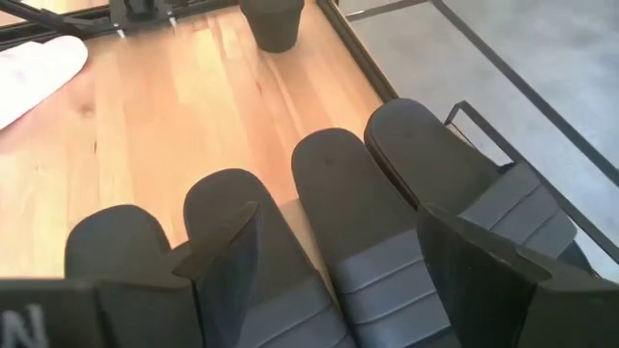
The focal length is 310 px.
According to the wrist camera, the black slide seen at (293, 319) sits relative to the claw's center line at 3.8 in down.
